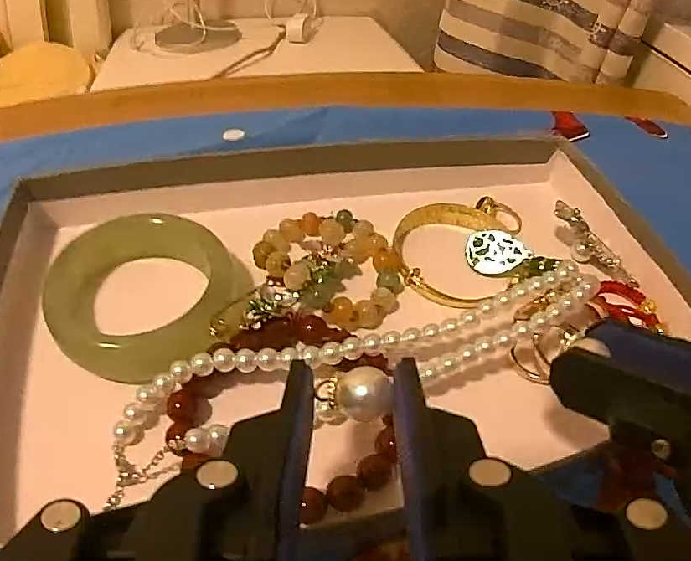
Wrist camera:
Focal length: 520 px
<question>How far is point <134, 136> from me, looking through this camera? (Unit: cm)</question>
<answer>27.7 centimeters</answer>
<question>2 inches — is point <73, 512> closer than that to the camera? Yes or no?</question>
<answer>No</answer>
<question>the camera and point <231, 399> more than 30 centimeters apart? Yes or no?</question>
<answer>No</answer>
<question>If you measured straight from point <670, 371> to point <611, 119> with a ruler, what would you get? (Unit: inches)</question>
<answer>13.1 inches</answer>
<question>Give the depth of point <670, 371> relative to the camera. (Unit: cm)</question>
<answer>10.9 centimeters</answer>
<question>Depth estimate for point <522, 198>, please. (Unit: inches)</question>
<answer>10.8 inches</answer>
